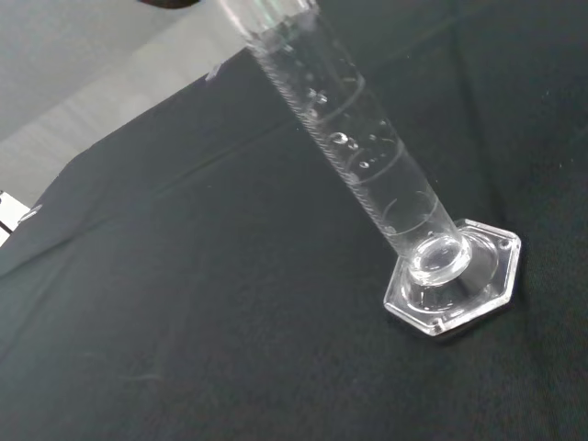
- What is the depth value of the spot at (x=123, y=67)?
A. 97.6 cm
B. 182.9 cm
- B
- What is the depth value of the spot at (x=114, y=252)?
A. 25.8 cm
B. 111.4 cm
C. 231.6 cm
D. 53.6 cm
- D
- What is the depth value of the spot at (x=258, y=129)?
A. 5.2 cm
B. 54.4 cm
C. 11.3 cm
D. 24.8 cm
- B
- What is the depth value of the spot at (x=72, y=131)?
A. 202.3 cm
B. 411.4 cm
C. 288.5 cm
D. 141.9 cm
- A
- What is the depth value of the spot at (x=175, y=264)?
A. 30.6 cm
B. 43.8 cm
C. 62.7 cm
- B
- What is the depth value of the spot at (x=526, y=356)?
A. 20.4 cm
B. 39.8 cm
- A
